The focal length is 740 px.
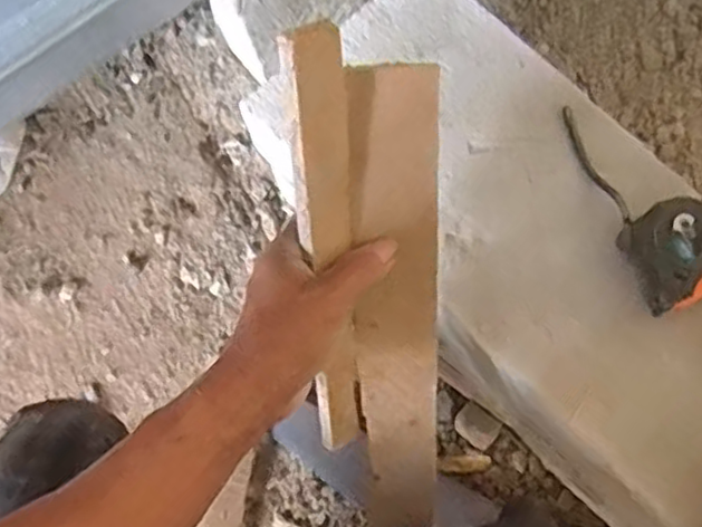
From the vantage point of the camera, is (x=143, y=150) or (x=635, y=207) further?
(x=143, y=150)

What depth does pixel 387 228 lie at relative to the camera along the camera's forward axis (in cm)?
42.2

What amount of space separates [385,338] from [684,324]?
0.21 meters

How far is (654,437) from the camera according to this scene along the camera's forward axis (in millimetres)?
479

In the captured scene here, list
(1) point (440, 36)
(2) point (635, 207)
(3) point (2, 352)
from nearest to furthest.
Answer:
(2) point (635, 207)
(1) point (440, 36)
(3) point (2, 352)

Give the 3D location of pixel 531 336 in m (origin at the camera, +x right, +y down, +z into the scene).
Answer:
(0.126, 0.051, 0.507)

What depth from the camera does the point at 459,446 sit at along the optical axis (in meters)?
0.69

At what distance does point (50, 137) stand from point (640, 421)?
670 mm

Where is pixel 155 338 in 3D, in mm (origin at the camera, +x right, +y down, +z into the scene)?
(-194, 75, 753)

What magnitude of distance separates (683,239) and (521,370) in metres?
0.14

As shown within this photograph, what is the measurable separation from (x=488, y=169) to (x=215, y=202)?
33.6 cm

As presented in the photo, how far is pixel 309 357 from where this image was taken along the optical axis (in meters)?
0.39

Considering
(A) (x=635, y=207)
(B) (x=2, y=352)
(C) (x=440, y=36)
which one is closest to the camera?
(A) (x=635, y=207)

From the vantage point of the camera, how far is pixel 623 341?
498 mm

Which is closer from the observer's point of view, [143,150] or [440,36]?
[440,36]

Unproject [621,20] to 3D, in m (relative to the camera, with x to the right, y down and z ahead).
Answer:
(0.303, -0.273, 0.817)

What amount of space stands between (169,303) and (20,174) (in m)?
0.23

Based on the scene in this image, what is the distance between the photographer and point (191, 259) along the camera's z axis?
767 millimetres

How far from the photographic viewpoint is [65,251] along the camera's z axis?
0.79 metres

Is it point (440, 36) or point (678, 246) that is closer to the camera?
point (678, 246)

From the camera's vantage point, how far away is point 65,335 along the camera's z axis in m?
0.76

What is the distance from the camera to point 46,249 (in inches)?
31.13

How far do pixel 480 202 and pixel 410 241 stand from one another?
5.10 inches
